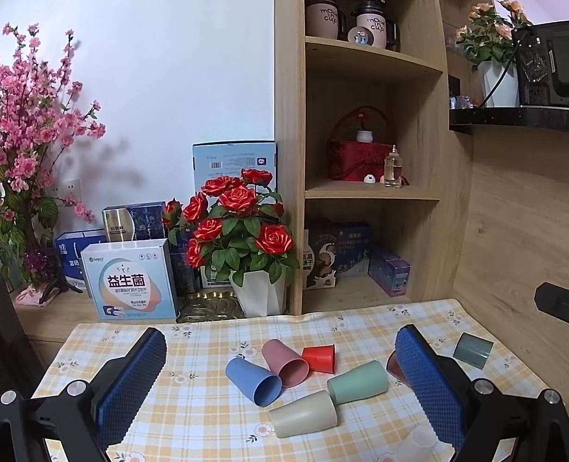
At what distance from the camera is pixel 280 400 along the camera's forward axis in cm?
48.8

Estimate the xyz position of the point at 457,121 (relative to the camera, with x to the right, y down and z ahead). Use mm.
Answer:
(482, -311, 647)

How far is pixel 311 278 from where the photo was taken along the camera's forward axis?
0.976 meters

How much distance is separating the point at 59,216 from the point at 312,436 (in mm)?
1186

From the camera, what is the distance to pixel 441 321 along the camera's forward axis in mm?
732

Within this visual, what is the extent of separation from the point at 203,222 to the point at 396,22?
38.28 inches

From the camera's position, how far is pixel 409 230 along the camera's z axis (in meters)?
0.906

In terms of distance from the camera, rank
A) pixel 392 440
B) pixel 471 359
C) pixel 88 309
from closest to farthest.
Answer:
pixel 392 440
pixel 471 359
pixel 88 309

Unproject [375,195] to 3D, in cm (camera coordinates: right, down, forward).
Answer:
(23.3, -9.2, 69.9)

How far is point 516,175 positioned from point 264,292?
2.488ft

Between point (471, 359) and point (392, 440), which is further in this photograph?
point (471, 359)

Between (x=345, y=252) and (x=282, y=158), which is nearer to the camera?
(x=282, y=158)

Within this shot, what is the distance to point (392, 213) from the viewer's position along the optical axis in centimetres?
102.1

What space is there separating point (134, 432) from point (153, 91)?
1.021 metres

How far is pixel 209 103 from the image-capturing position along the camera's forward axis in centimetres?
90.8

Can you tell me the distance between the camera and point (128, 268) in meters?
0.729

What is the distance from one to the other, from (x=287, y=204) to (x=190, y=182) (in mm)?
416

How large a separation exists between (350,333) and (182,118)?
880mm

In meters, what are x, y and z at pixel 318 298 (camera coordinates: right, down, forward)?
(0.113, 0.225, 0.931)

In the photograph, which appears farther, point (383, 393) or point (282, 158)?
point (282, 158)

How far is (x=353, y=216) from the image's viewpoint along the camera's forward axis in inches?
42.73

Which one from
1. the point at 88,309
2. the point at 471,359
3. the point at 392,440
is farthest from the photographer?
the point at 88,309

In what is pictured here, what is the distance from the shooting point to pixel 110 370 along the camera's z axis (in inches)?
2.81
